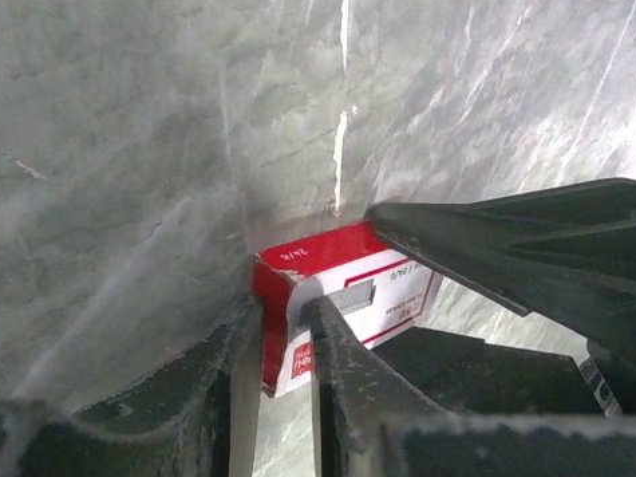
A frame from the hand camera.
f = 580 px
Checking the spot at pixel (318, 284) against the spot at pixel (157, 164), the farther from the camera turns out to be the spot at pixel (318, 284).
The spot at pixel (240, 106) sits 12.3 cm from the camera.
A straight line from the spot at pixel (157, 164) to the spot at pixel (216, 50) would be 2.5 cm long.
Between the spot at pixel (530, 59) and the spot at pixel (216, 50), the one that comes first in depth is the spot at pixel (216, 50).
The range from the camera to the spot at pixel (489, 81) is 19.3 cm.
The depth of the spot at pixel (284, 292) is 14.2 cm.
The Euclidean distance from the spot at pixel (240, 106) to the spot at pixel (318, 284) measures 4.9 cm.
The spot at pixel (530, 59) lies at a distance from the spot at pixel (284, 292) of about 13.2 cm.
